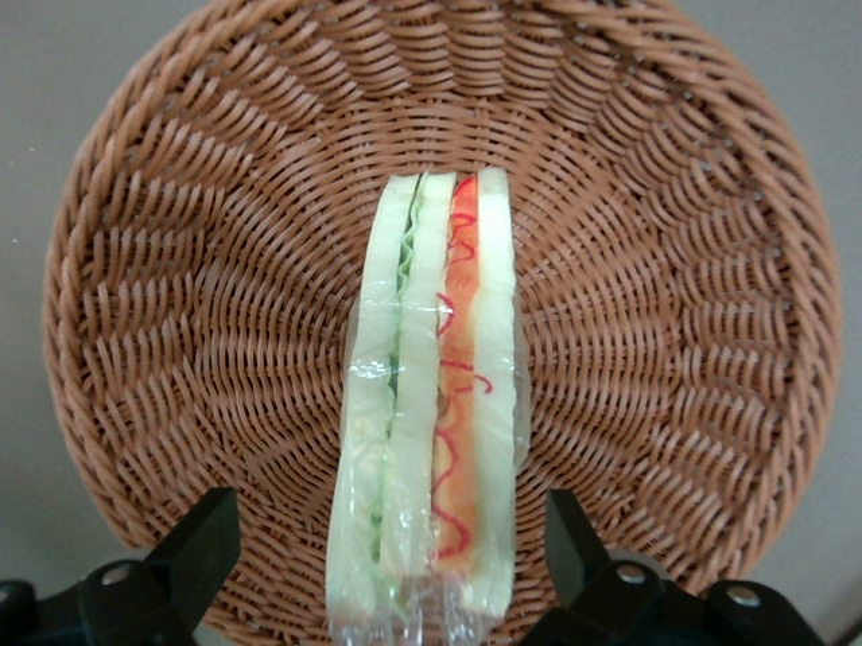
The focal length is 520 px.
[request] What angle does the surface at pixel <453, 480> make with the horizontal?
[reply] 41°
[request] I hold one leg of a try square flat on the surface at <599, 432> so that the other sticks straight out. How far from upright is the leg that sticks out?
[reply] 9°
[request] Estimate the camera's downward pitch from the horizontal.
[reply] 78°
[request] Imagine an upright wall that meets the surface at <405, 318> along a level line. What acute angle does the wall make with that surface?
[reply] 46°
